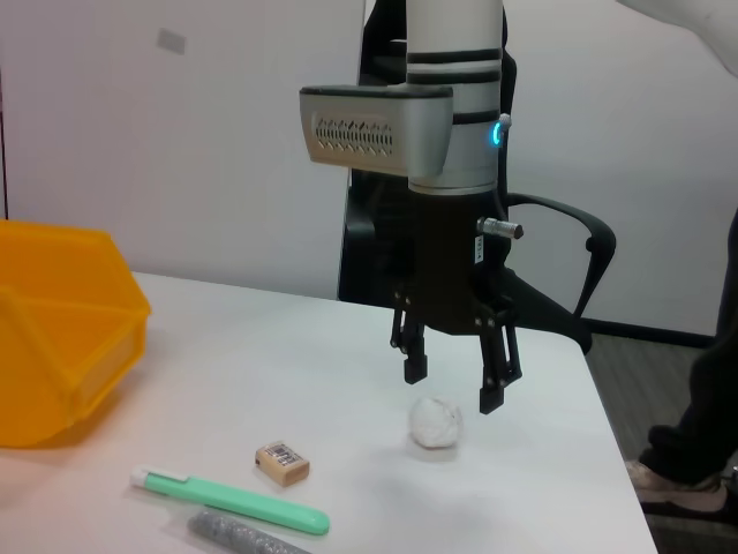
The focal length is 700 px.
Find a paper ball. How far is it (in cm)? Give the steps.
Pixel: (435, 424)
Edges: (435, 396), (435, 449)
Size in pixels = 449 − 396 = 53 px
Physical size ≈ 3.9 cm
Depth = focal length × physical size / size in pixels = 700 × 3.9 / 53 = 51.5 cm
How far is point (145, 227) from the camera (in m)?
0.83
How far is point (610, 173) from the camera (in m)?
2.53
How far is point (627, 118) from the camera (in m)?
2.46
